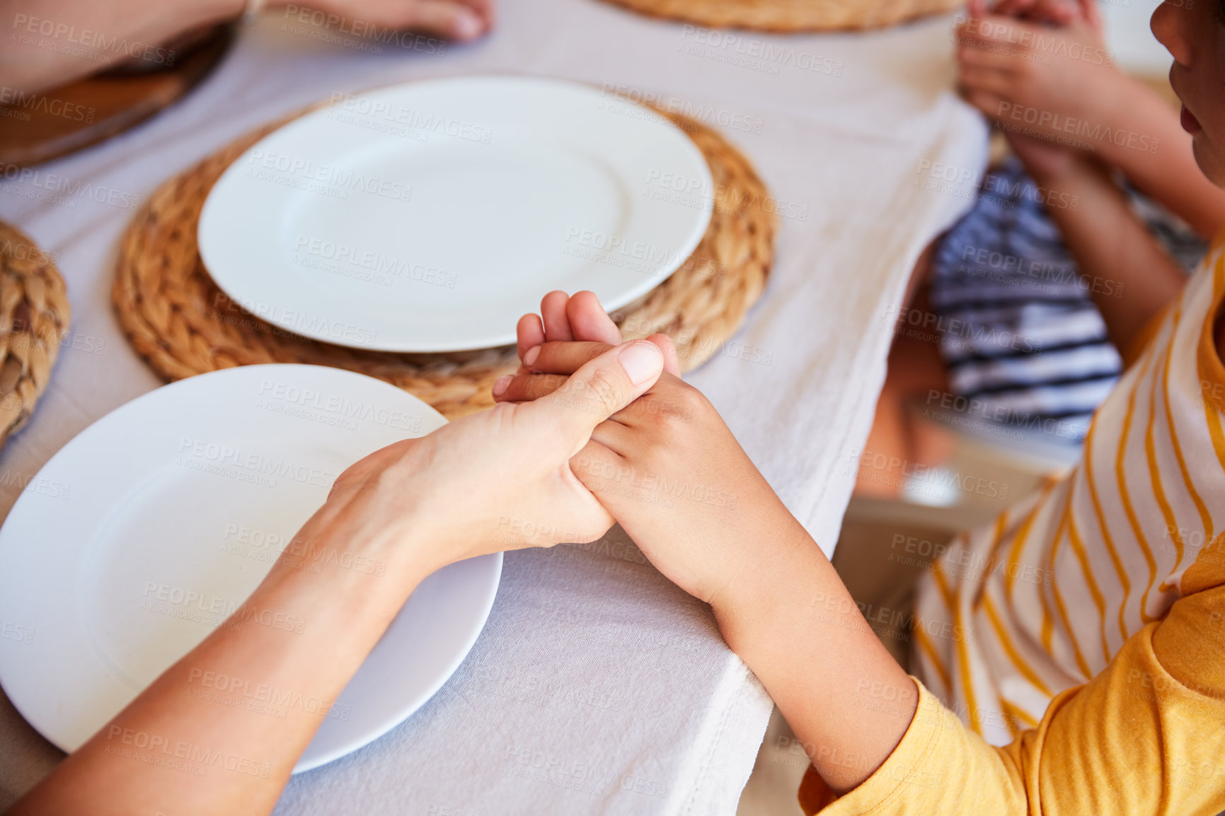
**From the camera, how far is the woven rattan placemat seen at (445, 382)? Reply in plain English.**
It's roughly 20.1 inches from the lens.

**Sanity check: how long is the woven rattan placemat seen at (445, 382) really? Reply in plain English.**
It comes to about 13.4 inches.

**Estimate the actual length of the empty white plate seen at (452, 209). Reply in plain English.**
I'd say 11.1 inches.

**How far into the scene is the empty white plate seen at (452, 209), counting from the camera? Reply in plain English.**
22.7 inches from the camera.

